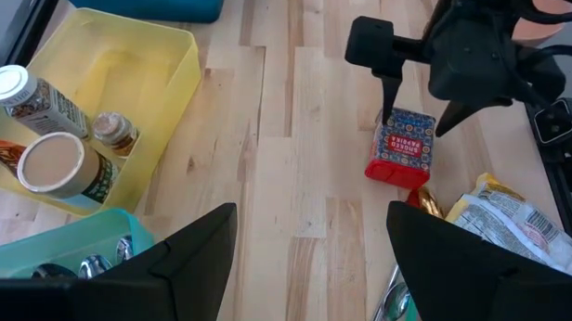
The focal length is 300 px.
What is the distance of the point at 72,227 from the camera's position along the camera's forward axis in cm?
29.9

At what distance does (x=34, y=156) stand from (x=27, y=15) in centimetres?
35.5

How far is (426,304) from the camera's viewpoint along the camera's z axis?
8.3cm

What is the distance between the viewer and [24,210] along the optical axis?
363 mm

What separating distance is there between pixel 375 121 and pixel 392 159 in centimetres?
8.4

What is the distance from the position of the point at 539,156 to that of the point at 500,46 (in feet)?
0.803

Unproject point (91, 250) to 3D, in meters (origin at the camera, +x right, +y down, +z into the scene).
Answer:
(-0.223, 0.104, 0.341)

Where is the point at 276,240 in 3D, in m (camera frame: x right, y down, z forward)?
(-0.011, 0.092, 0.345)

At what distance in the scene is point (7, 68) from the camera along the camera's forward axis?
1.028ft

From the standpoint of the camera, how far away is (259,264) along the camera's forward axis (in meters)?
0.335

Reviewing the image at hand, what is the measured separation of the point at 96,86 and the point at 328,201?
0.371 meters

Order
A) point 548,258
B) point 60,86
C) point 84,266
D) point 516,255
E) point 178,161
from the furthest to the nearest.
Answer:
point 60,86 → point 178,161 → point 84,266 → point 548,258 → point 516,255

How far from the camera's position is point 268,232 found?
349 millimetres

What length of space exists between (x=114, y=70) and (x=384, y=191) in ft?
1.383

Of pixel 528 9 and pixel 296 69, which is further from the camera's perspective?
pixel 296 69

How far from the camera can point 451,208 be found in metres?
0.356

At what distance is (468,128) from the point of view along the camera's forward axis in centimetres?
39.8

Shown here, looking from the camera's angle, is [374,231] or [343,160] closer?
[374,231]

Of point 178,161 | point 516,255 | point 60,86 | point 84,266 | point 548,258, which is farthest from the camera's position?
point 60,86

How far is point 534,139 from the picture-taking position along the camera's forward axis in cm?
39.0

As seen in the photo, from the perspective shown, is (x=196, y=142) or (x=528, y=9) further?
(x=196, y=142)

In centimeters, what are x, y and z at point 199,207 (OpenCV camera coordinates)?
(-10.5, 5.6, 36.2)

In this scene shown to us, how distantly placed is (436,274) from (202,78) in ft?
1.382
